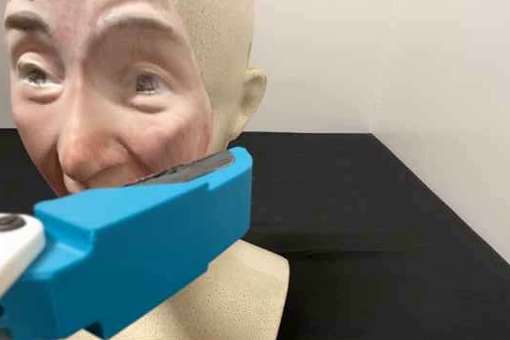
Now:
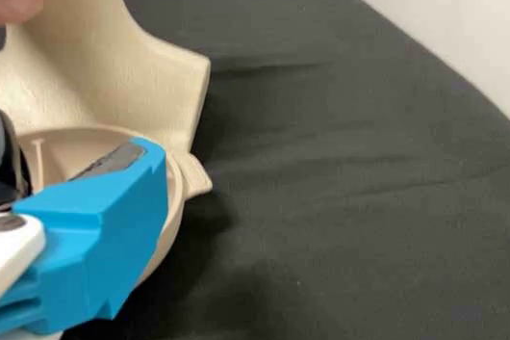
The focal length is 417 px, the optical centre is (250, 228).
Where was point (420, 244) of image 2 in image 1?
out of view
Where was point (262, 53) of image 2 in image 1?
[327, 233]
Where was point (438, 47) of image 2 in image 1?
[505, 249]
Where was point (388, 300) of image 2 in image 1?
out of view
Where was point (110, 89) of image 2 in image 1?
[201, 304]
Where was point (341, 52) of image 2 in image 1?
[405, 241]
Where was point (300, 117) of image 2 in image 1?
[374, 321]
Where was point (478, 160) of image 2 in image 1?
out of view
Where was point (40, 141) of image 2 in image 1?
out of view
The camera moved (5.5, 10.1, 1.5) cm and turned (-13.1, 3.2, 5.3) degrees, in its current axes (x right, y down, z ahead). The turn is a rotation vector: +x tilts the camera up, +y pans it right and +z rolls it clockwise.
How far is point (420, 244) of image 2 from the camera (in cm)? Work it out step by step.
Same point in image 1: out of view, so can't triangulate
Depth ≈ 30.1 cm
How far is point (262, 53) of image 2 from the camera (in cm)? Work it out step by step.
Same point in image 1: (327, 233)
Lens distortion: small
Without the rotation = (327, 233) rotated by (13.1, -3.2, -5.3) degrees = (300, 130)
Shift in y = 130 - 53 = 77 px
Pixels from centre = 130 - 228 = -98 px
Depth = (focal length × move down - pixels from centre × move ahead) / shift = (417 × 10.1 - (-98) × 1.5) / 77 = (4211.7 - (-147)) / 77 = 4358.7 / 77 = 56.6 cm
